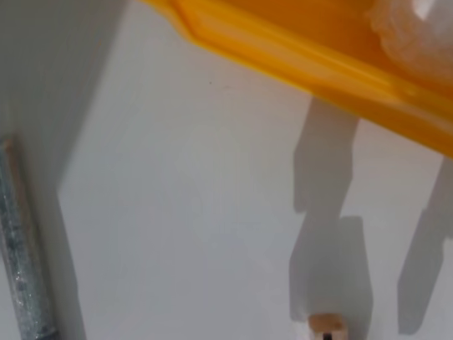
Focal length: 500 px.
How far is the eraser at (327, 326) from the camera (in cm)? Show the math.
True span ≈ 1.4 cm
Opposite edges: (308, 326), (346, 326)
Span in pixels = 346 − 308 = 38 px
Depth = focal length × true span ÷ span in pixels = 500 × 1.4 ÷ 38 = 18.4 cm
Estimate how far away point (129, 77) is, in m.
0.209
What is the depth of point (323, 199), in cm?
20.0
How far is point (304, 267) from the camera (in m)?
0.199
